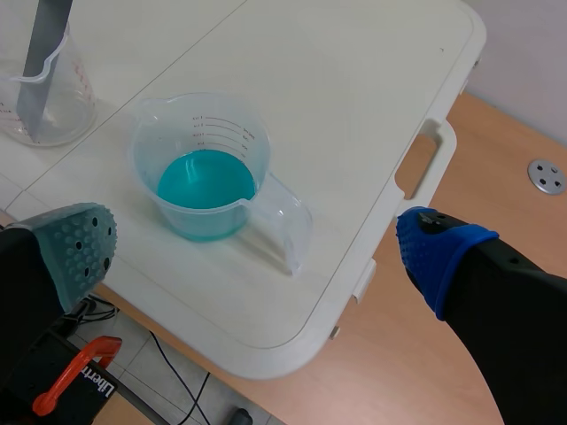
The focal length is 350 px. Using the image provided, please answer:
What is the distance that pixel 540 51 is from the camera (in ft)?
1.93

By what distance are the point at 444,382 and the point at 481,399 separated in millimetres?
59

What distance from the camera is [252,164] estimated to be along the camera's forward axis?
289mm

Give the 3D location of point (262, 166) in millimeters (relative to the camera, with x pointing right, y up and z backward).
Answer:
(-20, 34, -270)

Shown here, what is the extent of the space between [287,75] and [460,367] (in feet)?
1.60

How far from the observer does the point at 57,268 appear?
0.09m

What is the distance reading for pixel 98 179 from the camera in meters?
0.30

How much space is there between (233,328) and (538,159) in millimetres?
736

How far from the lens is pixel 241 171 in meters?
0.30

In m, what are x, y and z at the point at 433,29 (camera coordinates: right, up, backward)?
(0.195, 0.243, -0.460)

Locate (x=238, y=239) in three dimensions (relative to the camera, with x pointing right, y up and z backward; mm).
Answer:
(-44, -26, -306)

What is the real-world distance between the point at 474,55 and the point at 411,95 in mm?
133

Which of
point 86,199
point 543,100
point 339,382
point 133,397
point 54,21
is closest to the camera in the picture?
point 54,21

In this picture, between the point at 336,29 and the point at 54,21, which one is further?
the point at 336,29

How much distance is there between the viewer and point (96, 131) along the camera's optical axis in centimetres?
32.3

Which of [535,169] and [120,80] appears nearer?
[120,80]

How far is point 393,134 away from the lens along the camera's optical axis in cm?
38.3

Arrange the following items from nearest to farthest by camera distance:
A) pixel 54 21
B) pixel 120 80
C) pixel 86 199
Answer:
pixel 54 21 < pixel 86 199 < pixel 120 80

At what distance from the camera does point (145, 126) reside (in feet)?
0.84

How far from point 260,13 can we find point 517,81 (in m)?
0.53

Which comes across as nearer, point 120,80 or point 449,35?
point 120,80

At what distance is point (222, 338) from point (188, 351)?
3.2cm

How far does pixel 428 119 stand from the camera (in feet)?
1.32
